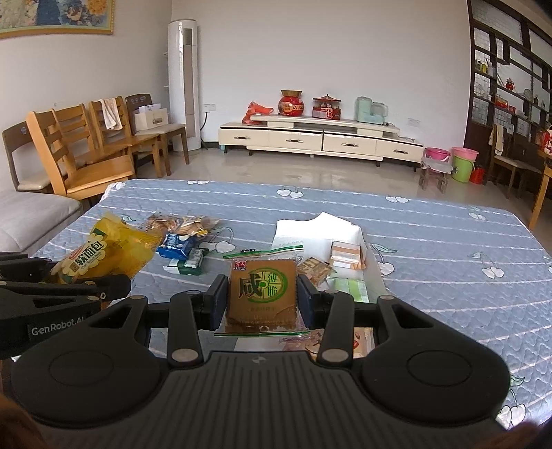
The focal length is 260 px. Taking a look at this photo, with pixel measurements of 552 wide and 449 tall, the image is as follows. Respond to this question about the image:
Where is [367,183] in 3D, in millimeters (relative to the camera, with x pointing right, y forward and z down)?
(876, 2101, -348)

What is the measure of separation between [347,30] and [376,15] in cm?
40.6

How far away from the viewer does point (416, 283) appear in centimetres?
35.4

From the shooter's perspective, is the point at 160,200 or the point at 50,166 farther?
the point at 50,166

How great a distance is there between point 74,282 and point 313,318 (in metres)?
0.164

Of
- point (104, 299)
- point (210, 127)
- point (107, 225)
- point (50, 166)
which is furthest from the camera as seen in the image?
point (210, 127)

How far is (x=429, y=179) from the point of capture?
2.032 metres

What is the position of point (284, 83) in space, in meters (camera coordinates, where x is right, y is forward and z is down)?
(0.194, 2.454, -1.495)

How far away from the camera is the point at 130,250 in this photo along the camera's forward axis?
19.4cm

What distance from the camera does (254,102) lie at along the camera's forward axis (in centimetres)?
262.8

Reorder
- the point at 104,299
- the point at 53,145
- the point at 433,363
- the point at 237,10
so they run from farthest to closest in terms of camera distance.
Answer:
the point at 237,10 → the point at 53,145 → the point at 104,299 → the point at 433,363

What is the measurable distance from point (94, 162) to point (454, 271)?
1.781 metres

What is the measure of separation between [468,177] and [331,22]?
2205mm

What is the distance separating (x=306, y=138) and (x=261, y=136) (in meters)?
0.473

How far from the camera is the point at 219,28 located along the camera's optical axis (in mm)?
2221

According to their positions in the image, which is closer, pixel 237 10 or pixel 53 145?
pixel 53 145

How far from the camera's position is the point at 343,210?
56.6cm

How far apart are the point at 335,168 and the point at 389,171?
0.588m

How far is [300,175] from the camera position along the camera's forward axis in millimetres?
2246

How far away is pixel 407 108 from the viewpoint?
7.438ft

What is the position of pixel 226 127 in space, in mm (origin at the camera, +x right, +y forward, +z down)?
(-426, 2645, -1036)

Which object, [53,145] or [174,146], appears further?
[174,146]

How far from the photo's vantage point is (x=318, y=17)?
1991 millimetres
